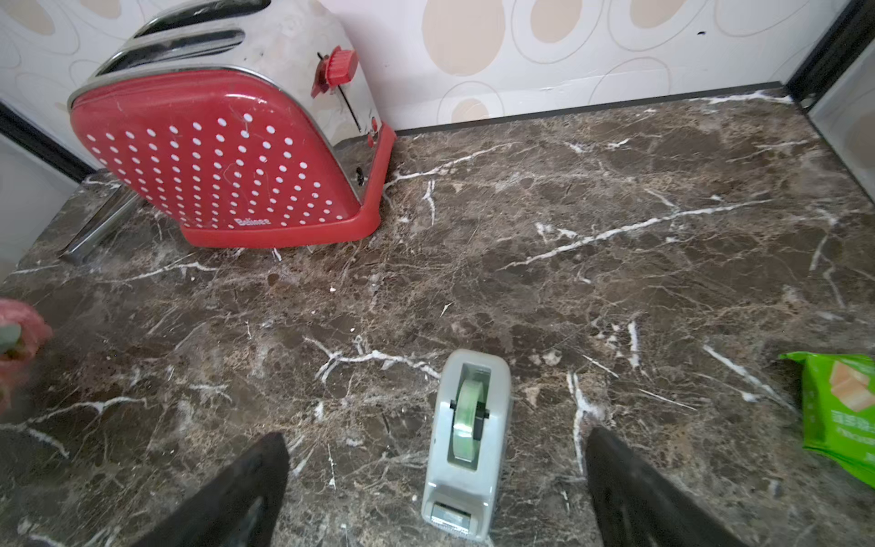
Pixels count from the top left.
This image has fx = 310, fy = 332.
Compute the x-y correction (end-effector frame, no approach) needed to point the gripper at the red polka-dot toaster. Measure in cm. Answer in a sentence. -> To center the red polka-dot toaster on the tool axis, the gripper moves 17.0 cm to the left and 8.5 cm up.
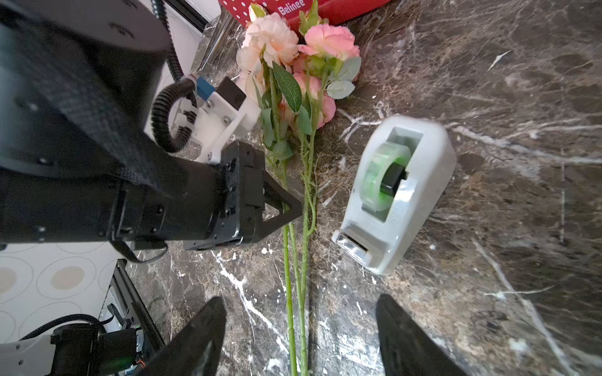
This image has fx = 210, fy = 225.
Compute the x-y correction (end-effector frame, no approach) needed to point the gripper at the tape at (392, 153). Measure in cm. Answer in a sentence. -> To center the tape on the tool axis, the gripper moves 6.4 cm to the right and 4.1 cm up.
